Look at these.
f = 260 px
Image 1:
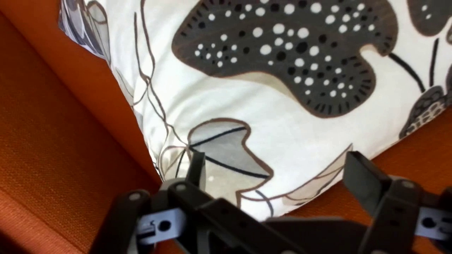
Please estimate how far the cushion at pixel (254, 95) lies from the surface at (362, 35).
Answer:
8 cm
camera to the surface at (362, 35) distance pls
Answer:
18 cm
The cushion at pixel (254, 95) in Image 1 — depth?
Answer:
19 cm
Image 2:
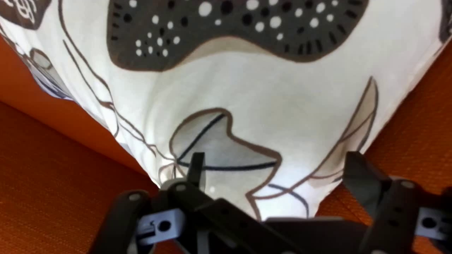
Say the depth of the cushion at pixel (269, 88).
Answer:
14 cm
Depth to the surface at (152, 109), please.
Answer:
17 cm
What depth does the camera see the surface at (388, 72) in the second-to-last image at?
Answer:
19 cm
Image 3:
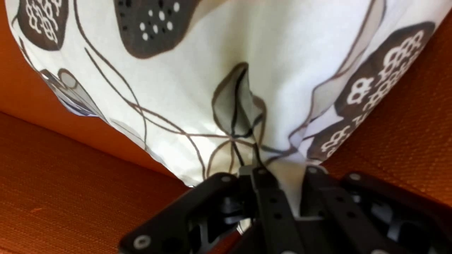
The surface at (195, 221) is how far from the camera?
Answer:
10 cm
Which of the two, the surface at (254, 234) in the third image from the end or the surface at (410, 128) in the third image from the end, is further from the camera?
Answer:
the surface at (410, 128) in the third image from the end
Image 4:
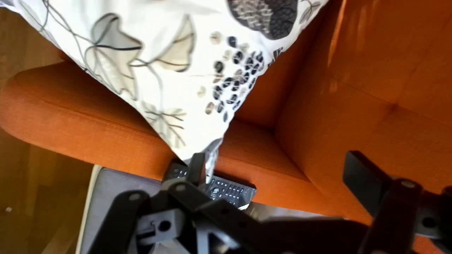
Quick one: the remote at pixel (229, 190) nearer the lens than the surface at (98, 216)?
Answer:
yes
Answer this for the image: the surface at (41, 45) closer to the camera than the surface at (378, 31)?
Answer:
no
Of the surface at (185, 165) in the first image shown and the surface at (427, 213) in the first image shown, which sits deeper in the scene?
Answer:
the surface at (185, 165) in the first image shown
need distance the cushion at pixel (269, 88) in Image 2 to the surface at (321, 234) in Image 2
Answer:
8 cm
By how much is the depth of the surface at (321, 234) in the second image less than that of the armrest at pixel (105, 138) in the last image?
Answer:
31 cm
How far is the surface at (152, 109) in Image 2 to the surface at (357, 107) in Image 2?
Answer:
13 cm
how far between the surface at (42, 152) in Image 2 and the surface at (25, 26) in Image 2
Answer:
20 cm
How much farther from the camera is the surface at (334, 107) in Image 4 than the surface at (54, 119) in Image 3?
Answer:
7 cm
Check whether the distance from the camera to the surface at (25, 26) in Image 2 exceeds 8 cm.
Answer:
yes
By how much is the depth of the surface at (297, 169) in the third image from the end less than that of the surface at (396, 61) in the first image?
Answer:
3 cm
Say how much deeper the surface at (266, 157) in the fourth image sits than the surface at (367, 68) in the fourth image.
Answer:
9 cm
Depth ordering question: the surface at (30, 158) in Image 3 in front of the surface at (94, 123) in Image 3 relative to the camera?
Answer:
yes
